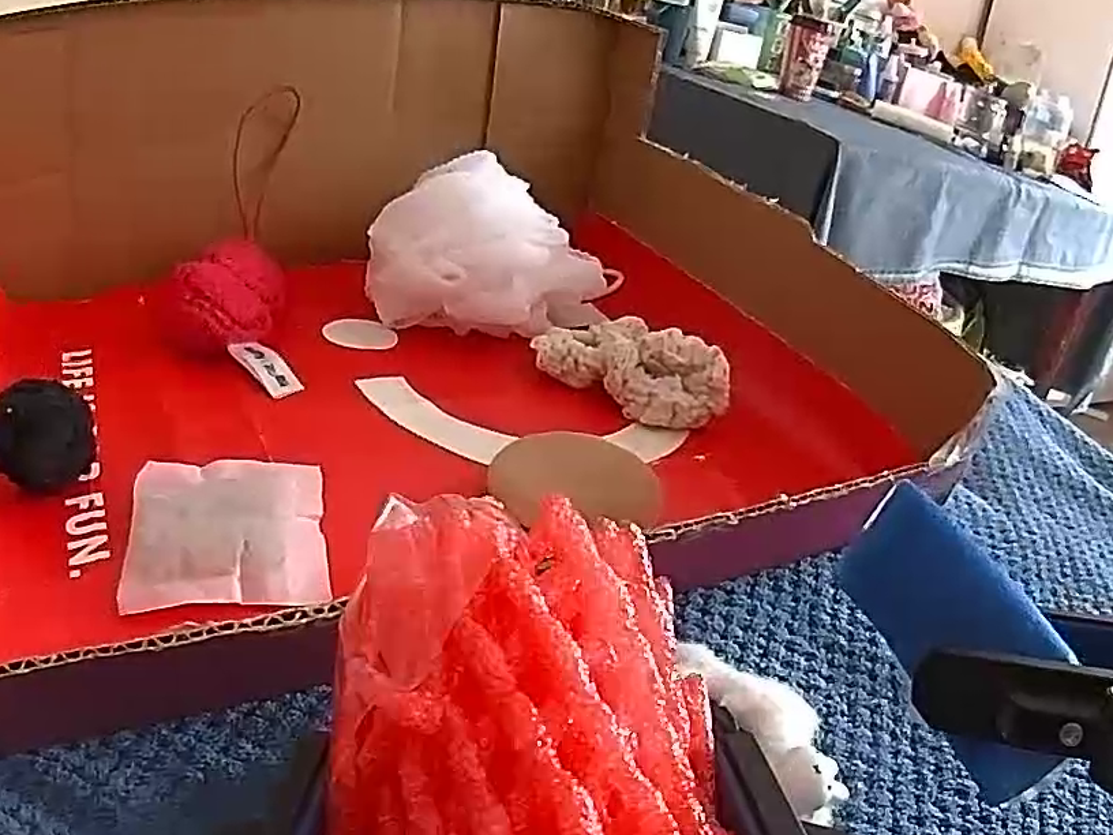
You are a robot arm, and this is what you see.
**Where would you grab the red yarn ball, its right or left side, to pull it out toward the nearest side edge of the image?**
left

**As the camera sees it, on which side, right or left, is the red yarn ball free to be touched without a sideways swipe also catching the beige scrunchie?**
left

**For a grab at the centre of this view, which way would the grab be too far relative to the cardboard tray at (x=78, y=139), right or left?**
right

